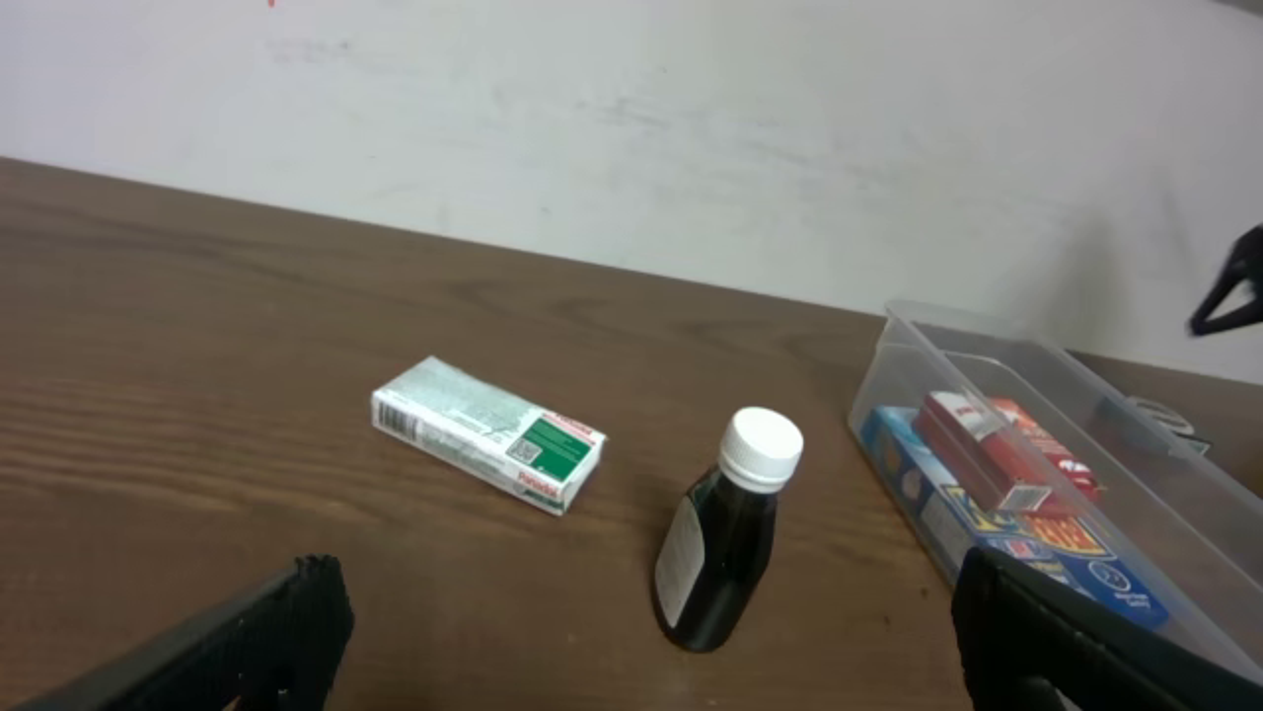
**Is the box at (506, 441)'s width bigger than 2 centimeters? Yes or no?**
yes

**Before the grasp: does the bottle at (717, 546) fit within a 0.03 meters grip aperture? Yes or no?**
no

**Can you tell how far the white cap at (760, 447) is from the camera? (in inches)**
9.6 inches.

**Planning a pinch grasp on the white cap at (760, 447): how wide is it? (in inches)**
Approximately 1.1 inches.

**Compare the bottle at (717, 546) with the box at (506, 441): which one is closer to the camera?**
The nearer one is the bottle.

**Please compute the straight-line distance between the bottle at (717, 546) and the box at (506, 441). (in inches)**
My estimate is 5.1 inches.

